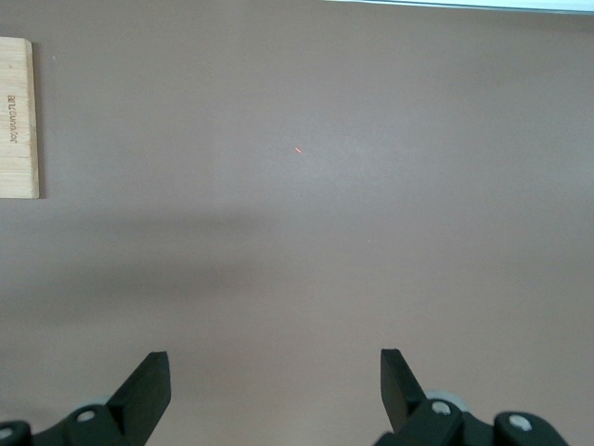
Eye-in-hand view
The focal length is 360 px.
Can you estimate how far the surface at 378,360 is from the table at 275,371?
About 18.2 centimetres
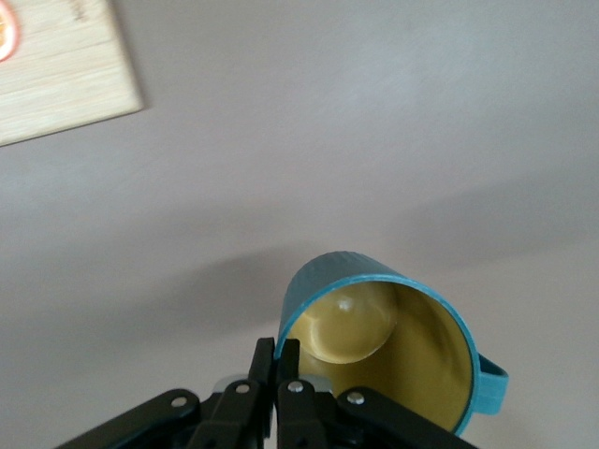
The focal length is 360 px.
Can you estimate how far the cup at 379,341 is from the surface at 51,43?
About 38.5 centimetres
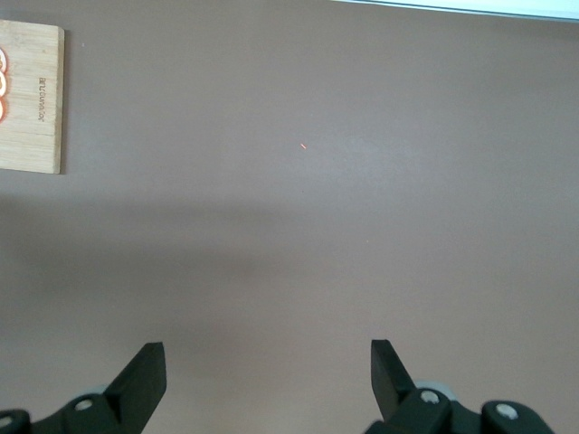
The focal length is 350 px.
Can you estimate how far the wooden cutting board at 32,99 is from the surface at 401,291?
About 69.6 centimetres
